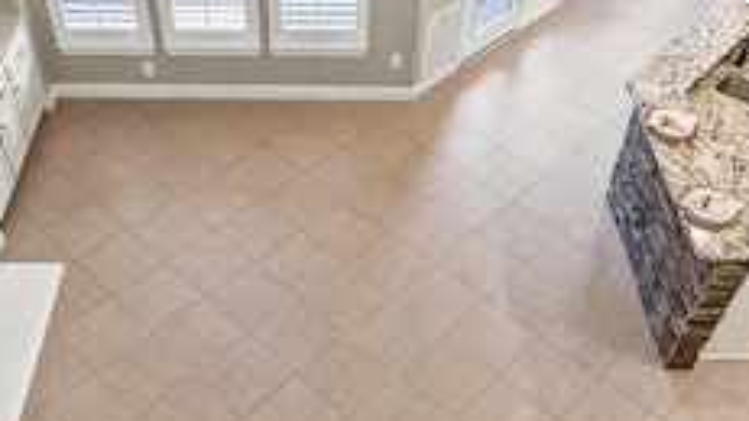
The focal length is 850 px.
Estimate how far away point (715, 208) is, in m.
5.11
